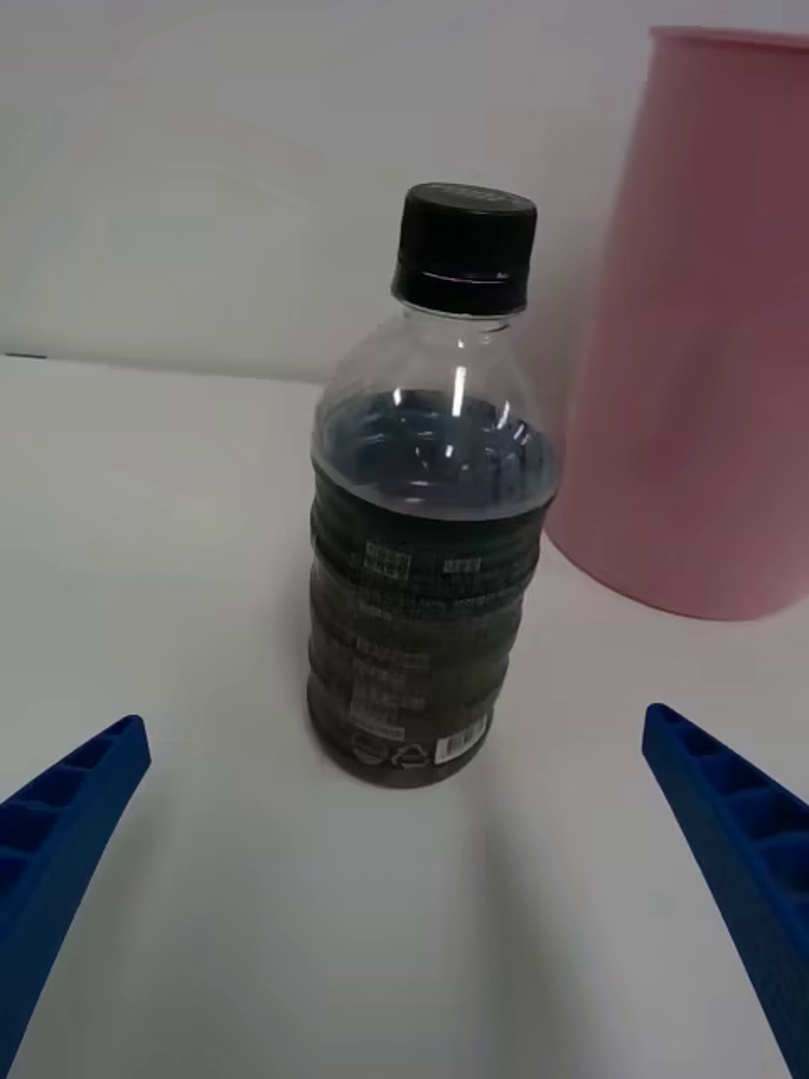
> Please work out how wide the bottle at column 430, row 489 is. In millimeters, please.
Around 64 mm across.
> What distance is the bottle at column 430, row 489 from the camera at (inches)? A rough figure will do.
Around 6 in.
